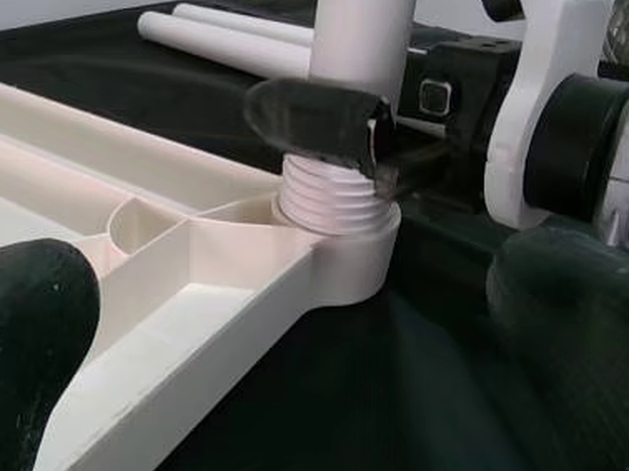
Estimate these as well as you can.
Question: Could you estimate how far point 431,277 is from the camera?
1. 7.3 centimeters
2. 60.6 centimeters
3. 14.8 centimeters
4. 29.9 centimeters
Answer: 4

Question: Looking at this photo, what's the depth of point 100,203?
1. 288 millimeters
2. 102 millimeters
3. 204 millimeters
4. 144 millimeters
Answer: 1

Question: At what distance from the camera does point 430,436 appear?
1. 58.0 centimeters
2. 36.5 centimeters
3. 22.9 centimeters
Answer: 3

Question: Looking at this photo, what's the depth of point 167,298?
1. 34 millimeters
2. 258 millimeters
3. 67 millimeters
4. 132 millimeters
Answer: 2

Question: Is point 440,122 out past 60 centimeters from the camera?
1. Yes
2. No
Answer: 2

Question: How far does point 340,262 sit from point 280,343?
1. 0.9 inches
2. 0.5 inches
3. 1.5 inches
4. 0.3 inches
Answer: 3

